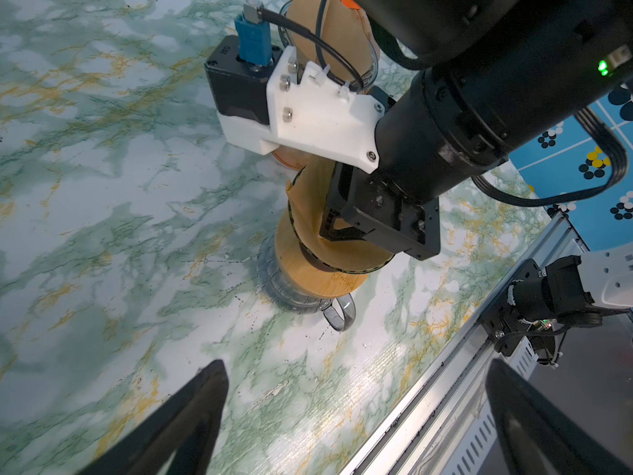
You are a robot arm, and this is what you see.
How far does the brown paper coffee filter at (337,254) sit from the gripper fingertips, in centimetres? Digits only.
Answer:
9.9
